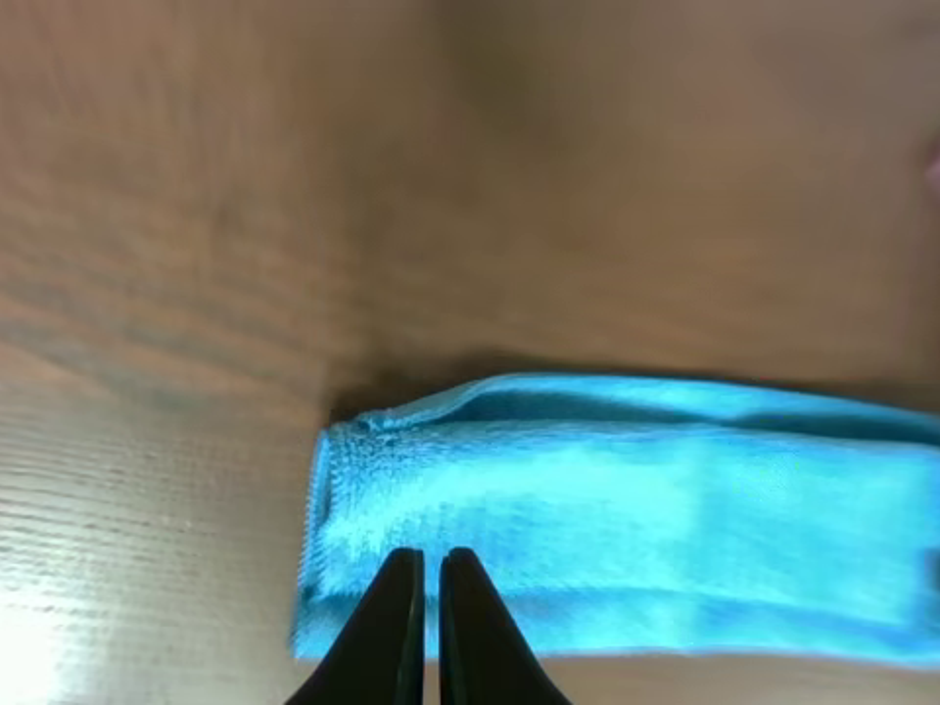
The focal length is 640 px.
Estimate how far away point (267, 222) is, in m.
0.245
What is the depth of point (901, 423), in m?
0.333
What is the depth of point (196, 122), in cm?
23.7
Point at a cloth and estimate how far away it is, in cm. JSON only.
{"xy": [694, 517], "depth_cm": 29.2}
